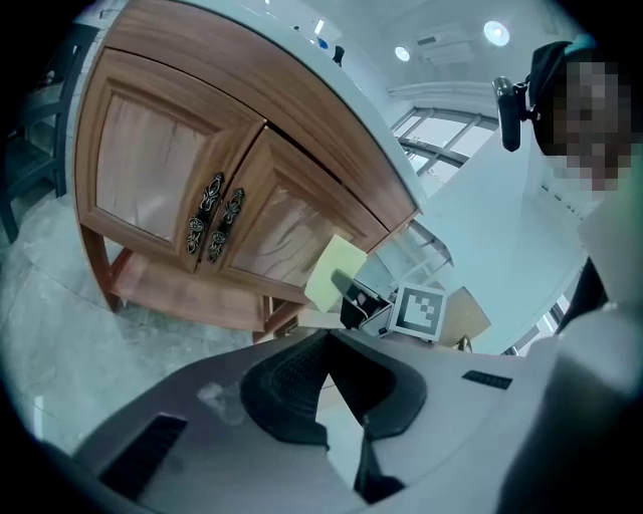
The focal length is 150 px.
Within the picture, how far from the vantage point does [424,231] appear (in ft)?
5.69

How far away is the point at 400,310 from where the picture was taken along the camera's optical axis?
174 millimetres

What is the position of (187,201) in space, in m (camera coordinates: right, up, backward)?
(-0.181, 0.073, -0.156)

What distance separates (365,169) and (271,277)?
263mm

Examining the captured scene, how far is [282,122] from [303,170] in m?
0.06

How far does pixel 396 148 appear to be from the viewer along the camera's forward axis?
17.4cm

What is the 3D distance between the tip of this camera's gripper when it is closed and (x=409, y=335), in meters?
0.13

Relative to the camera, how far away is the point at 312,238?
0.27 meters

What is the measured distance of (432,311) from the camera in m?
0.16

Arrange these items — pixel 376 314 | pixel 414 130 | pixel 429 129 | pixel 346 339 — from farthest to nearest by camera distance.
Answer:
pixel 414 130
pixel 429 129
pixel 376 314
pixel 346 339

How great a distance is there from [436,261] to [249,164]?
215.1 centimetres

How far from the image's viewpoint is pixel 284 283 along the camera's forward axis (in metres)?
0.33

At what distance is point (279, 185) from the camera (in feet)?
0.61

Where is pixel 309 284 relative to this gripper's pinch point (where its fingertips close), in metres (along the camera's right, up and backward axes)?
(-0.036, -0.004, -0.193)

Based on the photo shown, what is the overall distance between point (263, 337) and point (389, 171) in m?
0.66

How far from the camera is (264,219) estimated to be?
0.712 feet

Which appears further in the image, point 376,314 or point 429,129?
point 429,129

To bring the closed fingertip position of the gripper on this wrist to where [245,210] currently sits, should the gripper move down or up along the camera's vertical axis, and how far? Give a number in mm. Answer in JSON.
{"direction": "up", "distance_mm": 117}

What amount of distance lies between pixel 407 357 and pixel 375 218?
23.5 cm

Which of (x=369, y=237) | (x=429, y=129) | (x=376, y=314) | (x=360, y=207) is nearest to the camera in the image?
(x=376, y=314)

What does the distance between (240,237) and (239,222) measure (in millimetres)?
29

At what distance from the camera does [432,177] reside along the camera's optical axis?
2536mm

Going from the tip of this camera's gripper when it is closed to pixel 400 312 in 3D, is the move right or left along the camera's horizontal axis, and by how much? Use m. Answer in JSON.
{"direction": "right", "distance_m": 0.088}

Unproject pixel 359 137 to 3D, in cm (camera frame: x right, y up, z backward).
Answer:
(4.5, 15.1, -16.2)

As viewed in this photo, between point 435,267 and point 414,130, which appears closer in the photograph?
point 435,267

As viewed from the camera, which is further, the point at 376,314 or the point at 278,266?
the point at 278,266

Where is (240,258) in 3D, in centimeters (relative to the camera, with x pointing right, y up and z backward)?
(-14.8, -0.4, -25.3)
